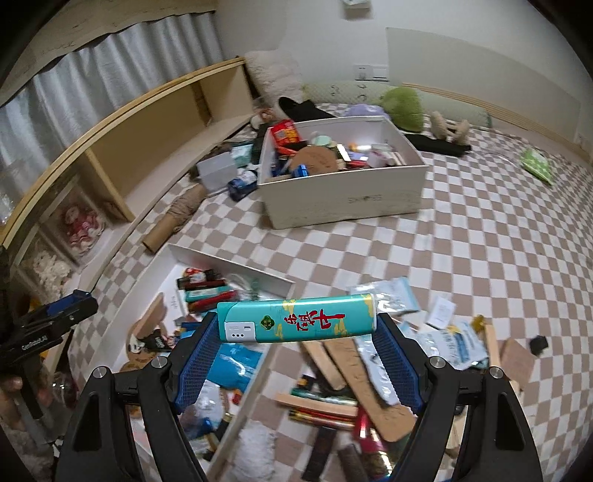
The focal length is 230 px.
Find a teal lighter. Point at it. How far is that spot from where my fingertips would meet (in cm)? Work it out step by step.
Where the fingertips would meet: at (300, 318), depth: about 12.9 cm
Teal lighter: at (297, 321), depth: about 10.1 cm
Forward = object depth - fingertip depth = 10.1 - 12.9 = -2.8 cm
Right of the fingertips: about -0.2 cm
Down from the fingertips: about -0.7 cm
Straight-line distance = sqrt(forward^2 + right^2 + down^2) = sqrt((-2.8)^2 + (-0.2)^2 + (-0.7)^2) = 2.9 cm
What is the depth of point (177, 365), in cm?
6.8
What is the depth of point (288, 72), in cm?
79.2
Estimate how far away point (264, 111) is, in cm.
69.7
